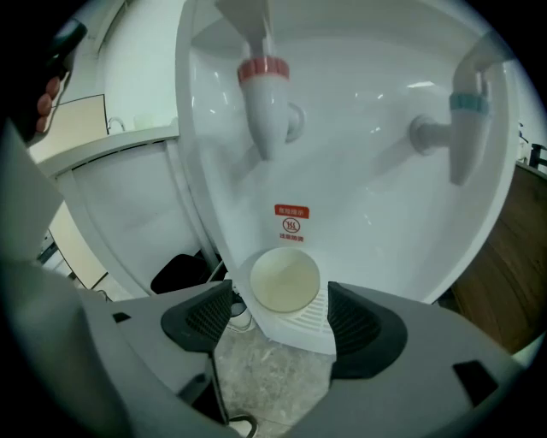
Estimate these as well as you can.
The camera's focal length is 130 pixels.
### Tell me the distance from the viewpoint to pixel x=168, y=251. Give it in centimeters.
Approximately 50.3 centimeters.

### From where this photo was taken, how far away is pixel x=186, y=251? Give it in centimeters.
Approximately 58.9 centimeters.

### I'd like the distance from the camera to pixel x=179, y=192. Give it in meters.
Approximately 0.491 meters.

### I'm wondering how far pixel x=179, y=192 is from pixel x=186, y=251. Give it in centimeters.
Approximately 30.3 centimeters.

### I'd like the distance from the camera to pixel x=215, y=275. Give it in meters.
Approximately 0.475 meters.

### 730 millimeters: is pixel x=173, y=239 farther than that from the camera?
No.

